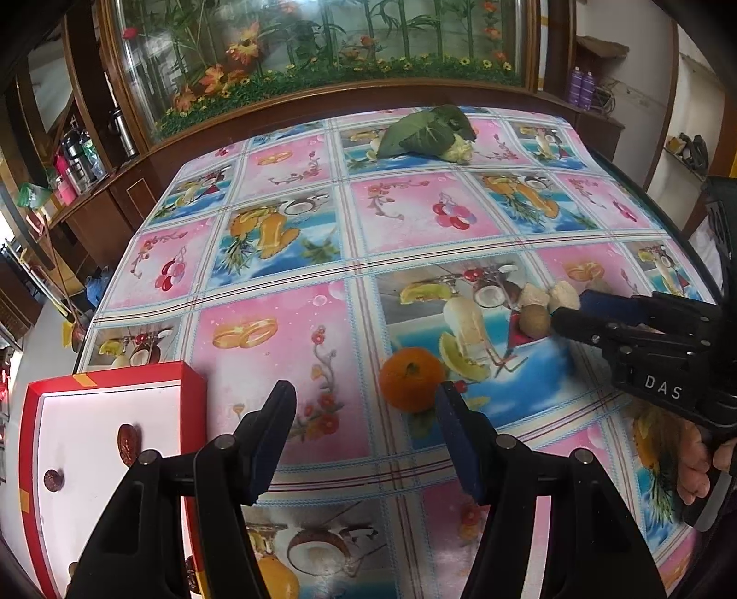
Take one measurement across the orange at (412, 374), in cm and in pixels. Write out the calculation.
Physical size ~ 3.4 cm
Opposite edges: (397, 409), (424, 348)
Apparent size = sqrt((424 - 397)**2 + (409 - 348)**2) = 67 px
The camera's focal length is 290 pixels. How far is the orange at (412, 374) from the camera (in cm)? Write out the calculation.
Distance = focal length * physical size / apparent size = 290 * 3.4 / 67 = 14.7 cm
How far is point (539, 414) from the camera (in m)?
0.140
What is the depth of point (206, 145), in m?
0.913
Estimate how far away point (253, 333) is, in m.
0.194
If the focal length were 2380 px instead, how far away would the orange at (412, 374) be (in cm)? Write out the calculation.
Distance = focal length * physical size / apparent size = 2380 * 3.4 / 67 = 120.8 cm
